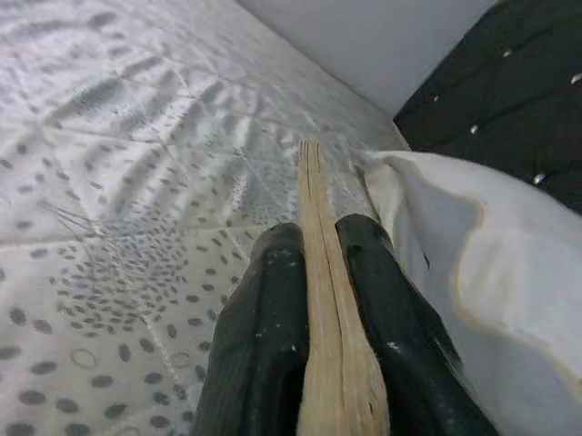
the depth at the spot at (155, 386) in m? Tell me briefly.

It's 0.174 meters away.

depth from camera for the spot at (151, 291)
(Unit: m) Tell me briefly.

0.209 meters or so.

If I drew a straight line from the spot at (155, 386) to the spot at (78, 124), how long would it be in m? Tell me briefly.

My estimate is 0.205 meters.

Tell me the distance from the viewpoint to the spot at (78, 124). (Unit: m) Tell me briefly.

Depth: 0.276 meters.

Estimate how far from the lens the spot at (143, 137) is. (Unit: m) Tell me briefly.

The camera is 0.313 meters from the spot at (143, 137).

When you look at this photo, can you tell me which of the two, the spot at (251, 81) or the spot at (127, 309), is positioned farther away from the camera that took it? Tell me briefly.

The spot at (251, 81) is the more distant one.

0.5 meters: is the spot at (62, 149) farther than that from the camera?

No

